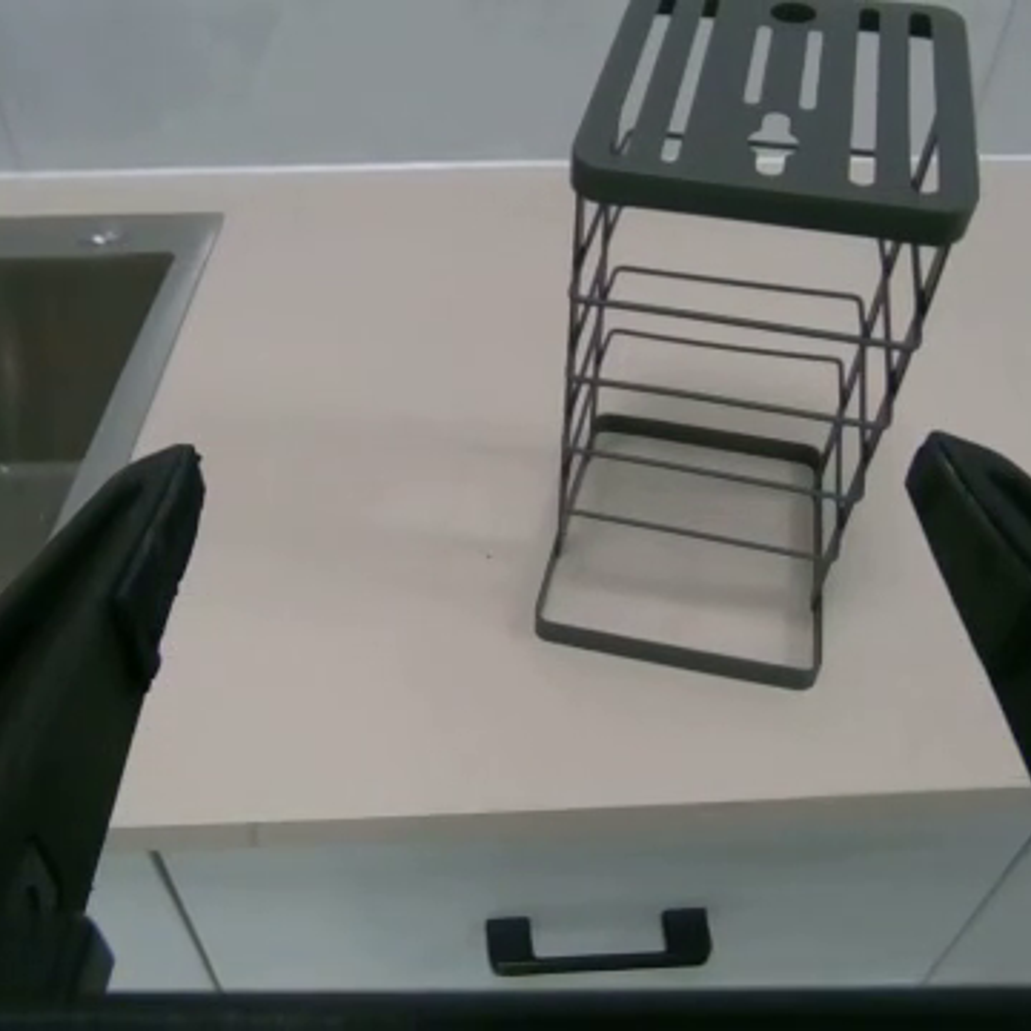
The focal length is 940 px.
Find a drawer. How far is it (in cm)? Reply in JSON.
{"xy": [837, 889], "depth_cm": 40.9}
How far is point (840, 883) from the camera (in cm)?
40.5
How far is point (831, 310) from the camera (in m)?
0.573
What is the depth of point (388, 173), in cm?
72.9
